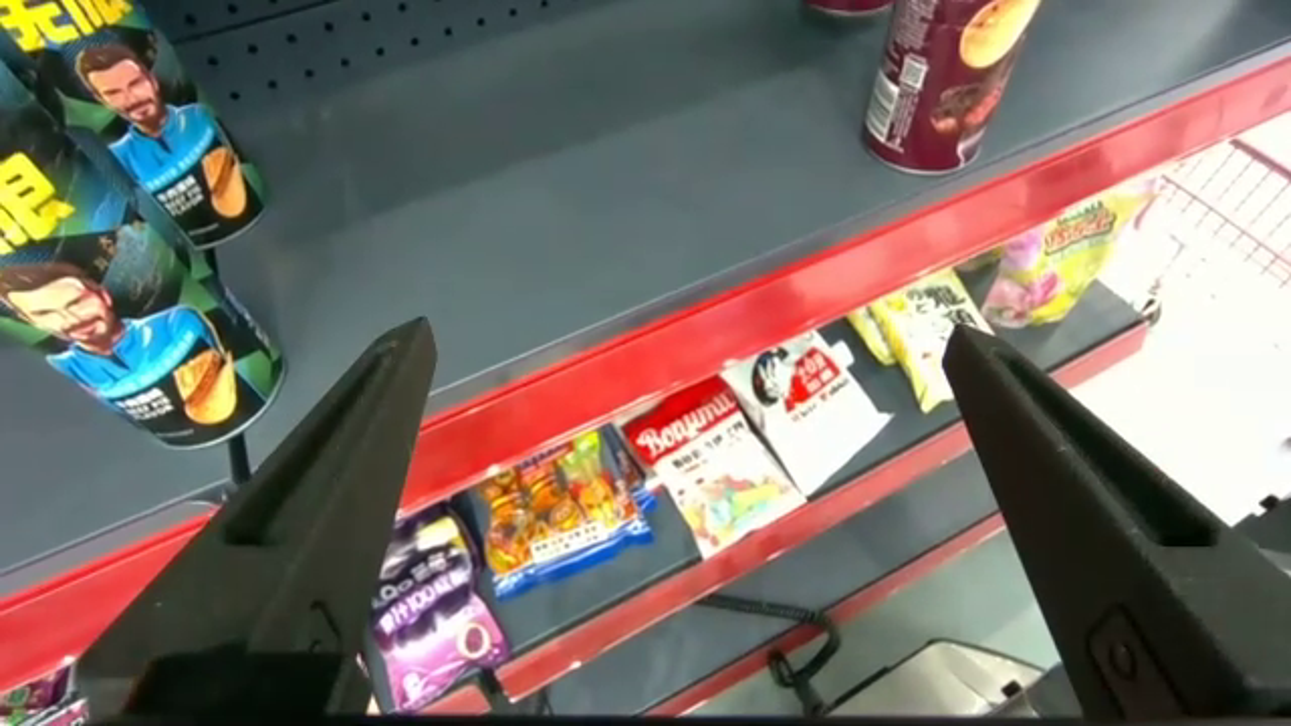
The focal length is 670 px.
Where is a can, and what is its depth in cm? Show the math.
Pixel: (953, 47)
Endpoints: (882, 60), (1000, 93)
Size in the image = √((1000 - 882)² + (93 - 60)²) = 123 px
Real size ≈ 6.2 cm
Distance from the camera = focal length × real size / size in the image = 670 × 6.2 / 123 = 33.8 cm
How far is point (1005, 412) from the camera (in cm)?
10.8
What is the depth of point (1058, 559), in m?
0.094
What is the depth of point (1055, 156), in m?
0.377
